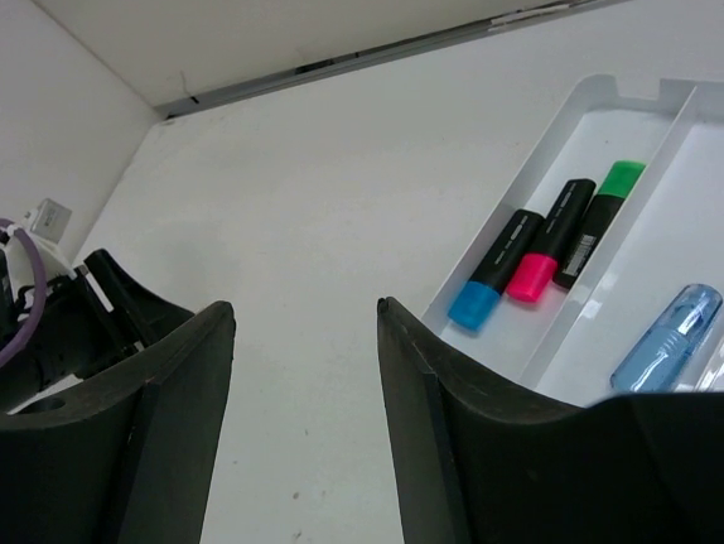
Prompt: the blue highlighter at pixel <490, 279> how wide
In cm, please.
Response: It measures about 2.5 cm.

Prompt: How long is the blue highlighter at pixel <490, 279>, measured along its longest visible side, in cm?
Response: It's 10.5 cm long.

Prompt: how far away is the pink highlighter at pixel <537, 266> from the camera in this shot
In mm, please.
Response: 351 mm or so.

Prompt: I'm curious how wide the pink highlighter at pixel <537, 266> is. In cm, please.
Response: 2.3 cm

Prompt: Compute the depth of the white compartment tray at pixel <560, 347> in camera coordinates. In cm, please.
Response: Roughly 33.0 cm from the viewpoint.

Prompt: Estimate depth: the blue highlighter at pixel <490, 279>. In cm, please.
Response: About 36.7 cm from the camera.

